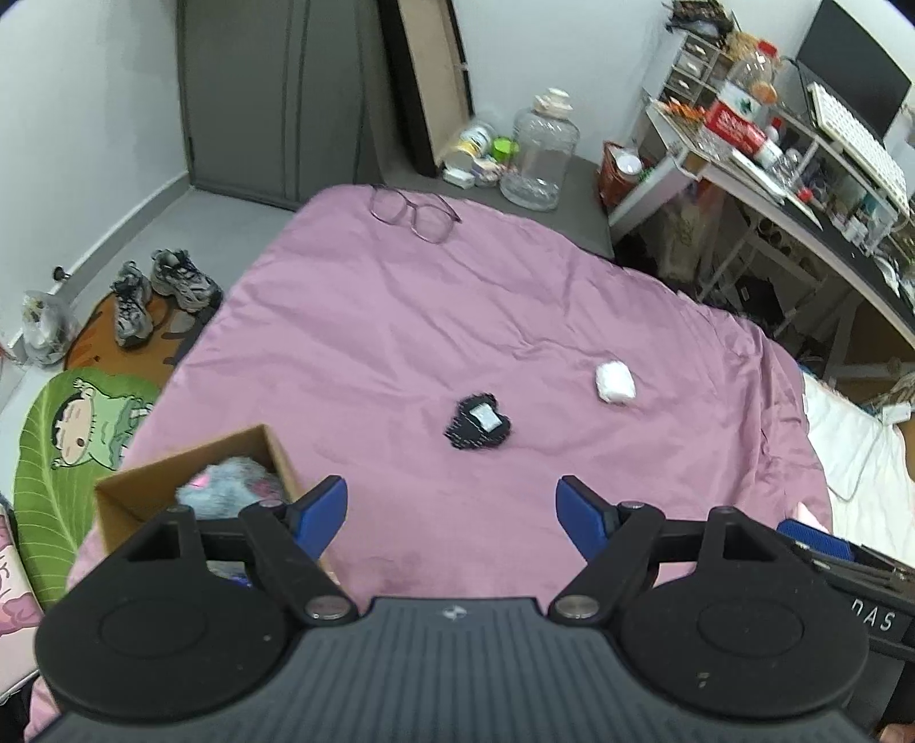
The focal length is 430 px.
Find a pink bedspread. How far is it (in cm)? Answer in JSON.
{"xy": [372, 320], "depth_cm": 47.1}
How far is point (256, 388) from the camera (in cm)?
39.7
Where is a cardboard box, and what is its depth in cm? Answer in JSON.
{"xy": [189, 486], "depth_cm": 24.6}
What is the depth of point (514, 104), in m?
0.900
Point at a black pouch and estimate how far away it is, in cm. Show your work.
Location: (477, 430)
Edge pixels: (459, 400), (490, 448)
Apparent size = √((490 - 459)² + (448 - 400)²) = 57 px
True size ≈ 5.6 cm
Depth = focal length × true size / apparent size = 430 × 5.6 / 57 = 42.2 cm
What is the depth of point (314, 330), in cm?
45.1
